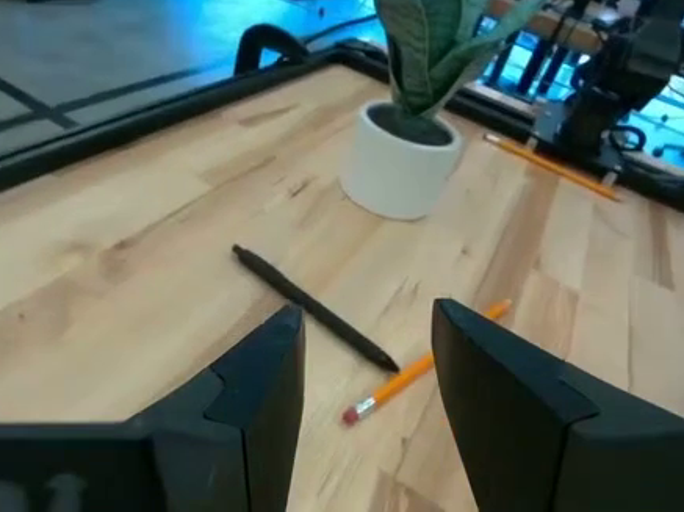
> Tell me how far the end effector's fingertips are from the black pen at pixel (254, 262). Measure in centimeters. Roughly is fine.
26cm
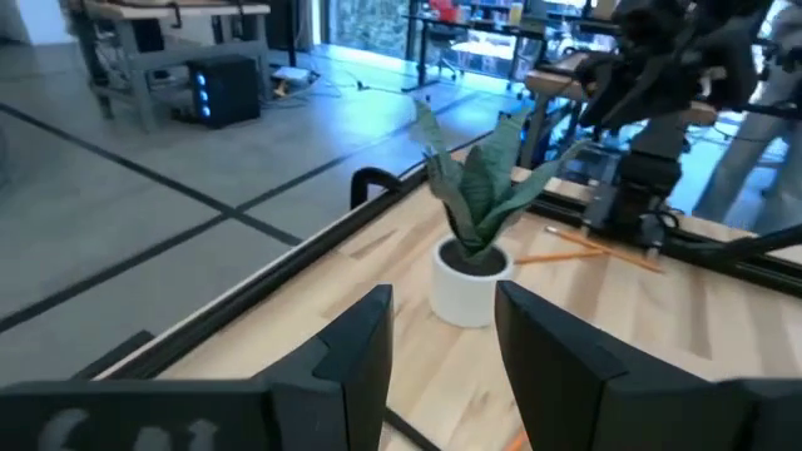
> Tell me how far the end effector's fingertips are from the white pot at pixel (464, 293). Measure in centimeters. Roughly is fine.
36cm
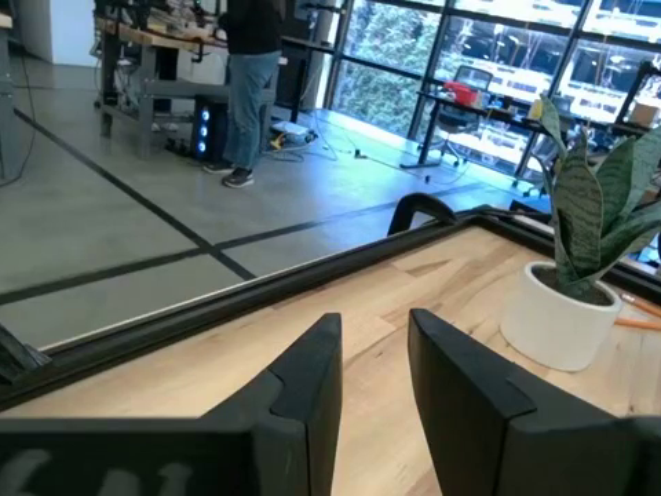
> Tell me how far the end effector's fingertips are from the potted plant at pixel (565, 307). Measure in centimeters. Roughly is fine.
37cm
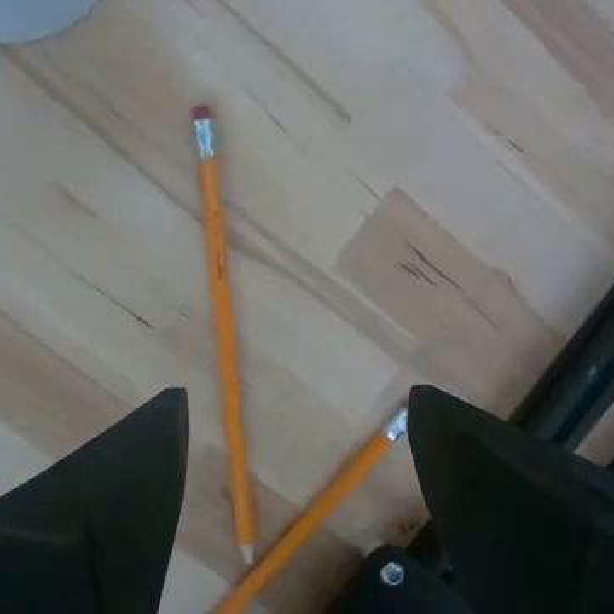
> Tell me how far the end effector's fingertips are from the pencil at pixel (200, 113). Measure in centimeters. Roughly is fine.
15cm
